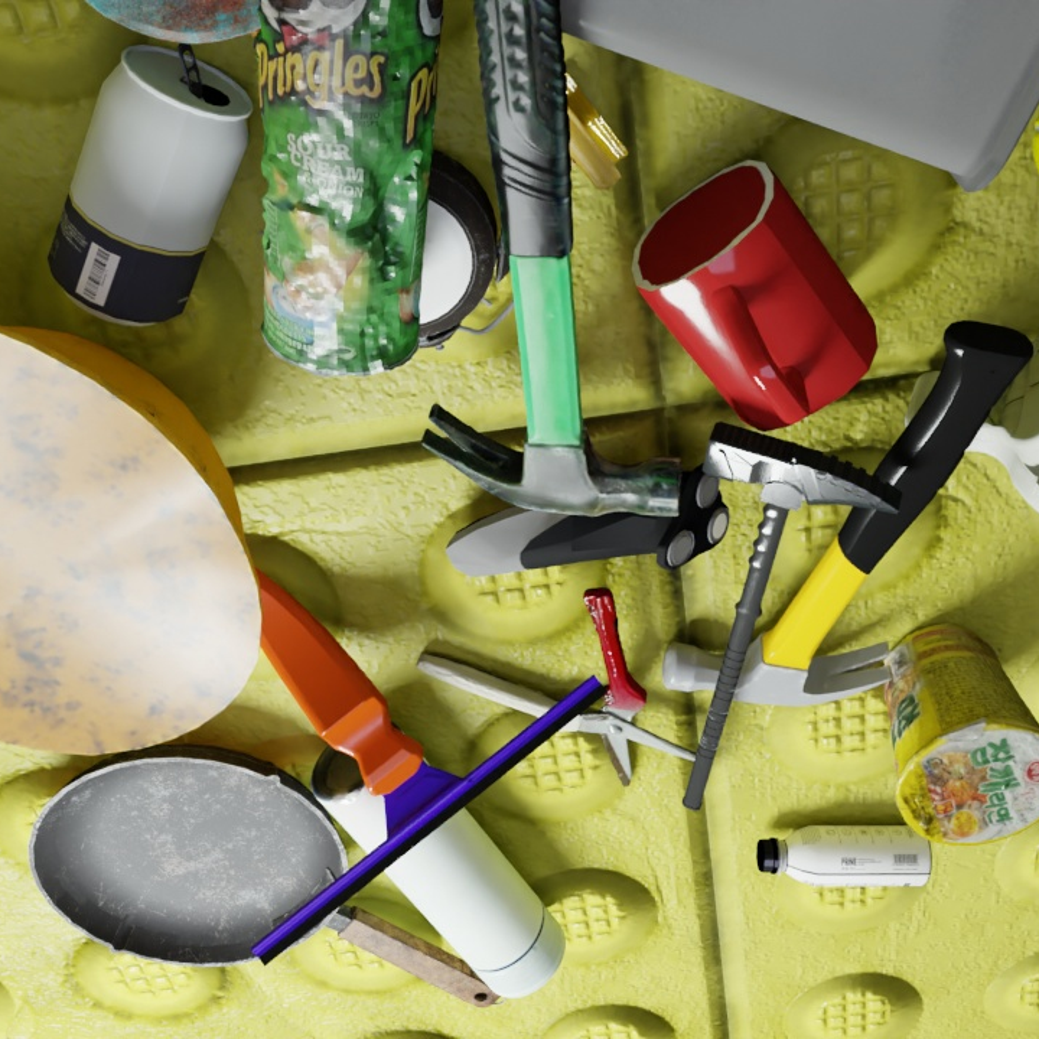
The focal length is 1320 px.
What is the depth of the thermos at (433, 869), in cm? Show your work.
Edges: (329, 749), (543, 986)
Physical size across the line of sight ≈ 21.1 cm
Apparent size = √((543 − 329)² + (986 − 749)²) = 319 px
Distance from the camera = focal length × physical size / apparent size = 1320 × 21.1 / 319 = 87.3 cm
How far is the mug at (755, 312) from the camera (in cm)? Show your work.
Edges: (683, 196), (824, 407)
Physical size across the line of sight ≈ 12.0 cm
Apparent size = √((824 − 683)² + (407 − 196)²) = 254 px
Distance from the camera = focal length × physical size / apparent size = 1320 × 12.0 / 254 = 62.4 cm
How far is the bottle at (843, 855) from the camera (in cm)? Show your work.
Edges: (756, 855), (930, 855)
Physical size across the line of sight ≈ 12.0 cm
Apparent size = 930 − 756 = 174 px
Distance from the camera = focal length × physical size / apparent size = 1320 × 12.0 / 174 = 91.0 cm
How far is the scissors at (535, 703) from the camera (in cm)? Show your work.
Edges: (418, 669), (612, 596)
Physical size across the line of sight ≈ 12.7 cm
Apparent size = √((612 − 418)² + (669 − 596)²) = 207 px
Distance from the camera = focal length × physical size / apparent size = 1320 × 12.7 / 207 = 81.0 cm
